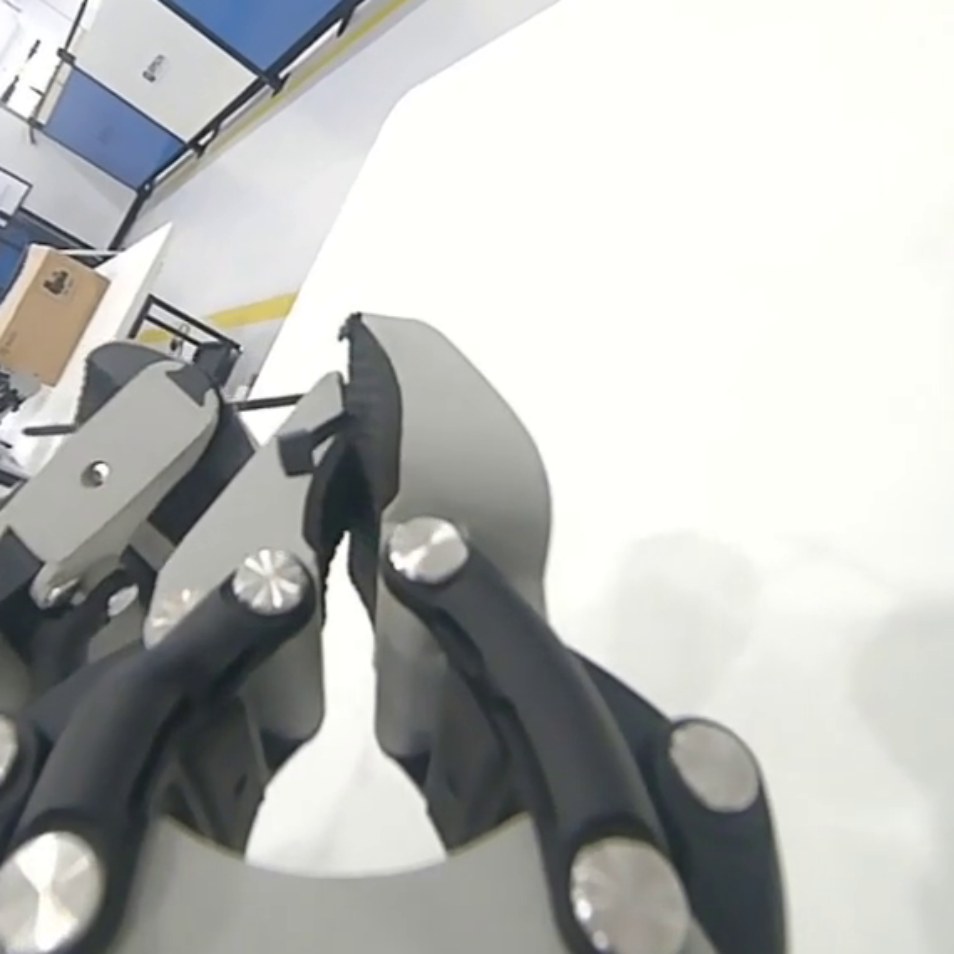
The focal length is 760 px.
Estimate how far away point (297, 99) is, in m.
3.40
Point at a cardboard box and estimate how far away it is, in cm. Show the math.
Pixel: (44, 315)
Edges: (11, 372), (75, 259)
Apparent size = √((75 - 11)² + (372 - 259)²) = 130 px
Real size ≈ 29.3 cm
Depth = focal length × real size / apparent size = 760 × 29.3 / 130 = 171.3 cm
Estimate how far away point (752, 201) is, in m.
0.30
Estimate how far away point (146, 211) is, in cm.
506.7
